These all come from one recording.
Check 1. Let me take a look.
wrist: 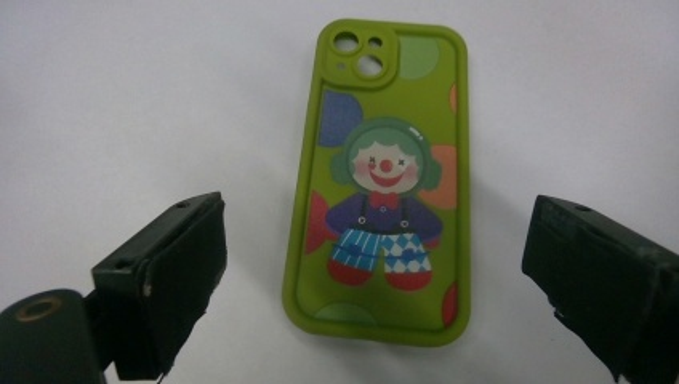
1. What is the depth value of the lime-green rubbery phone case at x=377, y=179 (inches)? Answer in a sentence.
The range from the camera to the lime-green rubbery phone case at x=377, y=179 is 6.1 in.
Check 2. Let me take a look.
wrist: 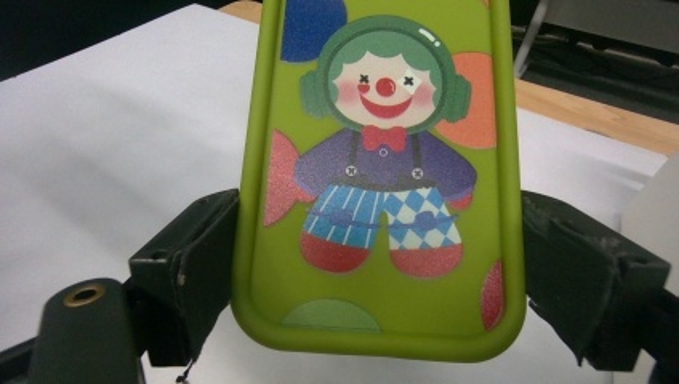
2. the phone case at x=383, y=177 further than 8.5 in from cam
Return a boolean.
false
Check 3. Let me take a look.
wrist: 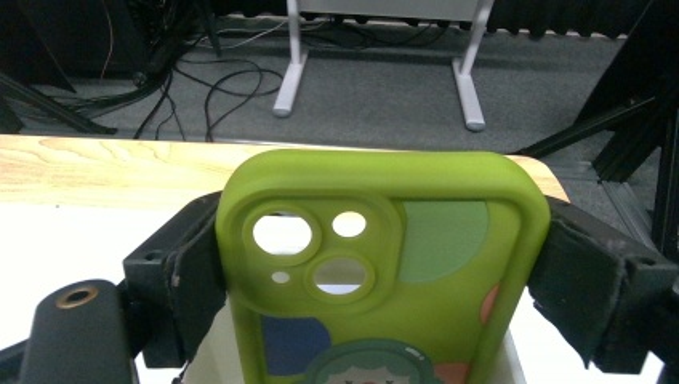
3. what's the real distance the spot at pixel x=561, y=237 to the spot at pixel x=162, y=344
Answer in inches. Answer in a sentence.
Taking depth into account, the spot at pixel x=561, y=237 and the spot at pixel x=162, y=344 are 3.5 in apart.
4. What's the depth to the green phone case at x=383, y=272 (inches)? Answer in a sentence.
The green phone case at x=383, y=272 lies at roughly 3.2 in from the camera.
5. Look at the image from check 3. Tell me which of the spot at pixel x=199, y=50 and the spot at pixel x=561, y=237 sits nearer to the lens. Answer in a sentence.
Of the spot at pixel x=199, y=50 and the spot at pixel x=561, y=237, the one in front from the camera's view is the spot at pixel x=561, y=237.
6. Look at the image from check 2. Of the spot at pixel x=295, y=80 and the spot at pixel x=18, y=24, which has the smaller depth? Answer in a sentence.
Comparing how far the spot at pixel x=295, y=80 and the spot at pixel x=18, y=24 are from the camera, the nearer is the spot at pixel x=295, y=80.
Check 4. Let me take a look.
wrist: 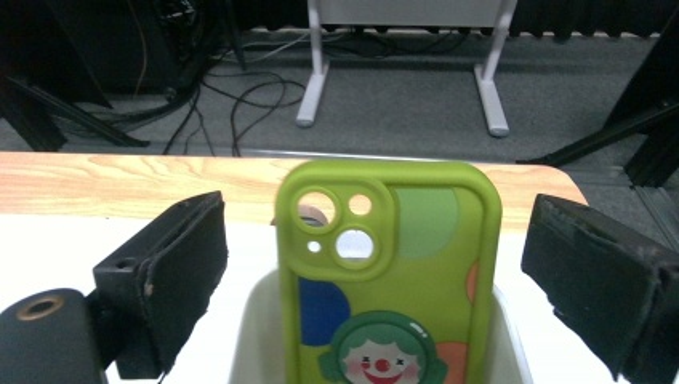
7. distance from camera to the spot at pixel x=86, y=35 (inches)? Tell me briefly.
The depth of the spot at pixel x=86, y=35 is 46.9 in.
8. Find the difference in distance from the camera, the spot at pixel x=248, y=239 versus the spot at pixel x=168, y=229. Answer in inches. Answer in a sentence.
From the viewpoint, the spot at pixel x=248, y=239 is farther than the spot at pixel x=168, y=229 by approximately 7.6 in.
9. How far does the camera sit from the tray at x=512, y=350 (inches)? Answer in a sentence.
The camera is separated from the tray at x=512, y=350 by 4.6 in.
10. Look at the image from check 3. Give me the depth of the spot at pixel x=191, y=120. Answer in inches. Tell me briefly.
The spot at pixel x=191, y=120 sits 53.1 in from the camera.
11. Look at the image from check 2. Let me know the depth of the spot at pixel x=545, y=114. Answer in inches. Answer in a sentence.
As far as I can tell, the spot at pixel x=545, y=114 is 15.0 in from the camera.
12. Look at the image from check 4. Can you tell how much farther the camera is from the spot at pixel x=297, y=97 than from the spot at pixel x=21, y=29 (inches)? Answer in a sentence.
Subtracting the depth of the spot at pixel x=21, y=29 from that of the spot at pixel x=297, y=97 gives 18.7 in.
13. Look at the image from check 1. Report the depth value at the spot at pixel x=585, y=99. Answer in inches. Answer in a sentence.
Seen from the camera, the spot at pixel x=585, y=99 lies at a depth of 6.9 in.
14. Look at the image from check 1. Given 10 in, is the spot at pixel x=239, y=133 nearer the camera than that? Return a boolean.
true
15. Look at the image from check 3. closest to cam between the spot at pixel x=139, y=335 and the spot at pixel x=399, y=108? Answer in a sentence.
Of the spot at pixel x=139, y=335 and the spot at pixel x=399, y=108, the camera is closer to the spot at pixel x=139, y=335.
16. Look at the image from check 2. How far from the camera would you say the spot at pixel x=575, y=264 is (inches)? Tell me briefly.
The spot at pixel x=575, y=264 sits 2.7 in from the camera.
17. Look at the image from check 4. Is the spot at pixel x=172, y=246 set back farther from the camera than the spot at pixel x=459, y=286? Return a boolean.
false
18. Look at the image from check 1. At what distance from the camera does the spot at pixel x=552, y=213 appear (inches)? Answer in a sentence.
Measured from the camera, the spot at pixel x=552, y=213 is 3.2 in away.
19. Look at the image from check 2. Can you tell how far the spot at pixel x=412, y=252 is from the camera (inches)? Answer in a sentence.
The range from the camera to the spot at pixel x=412, y=252 is 3.3 in.
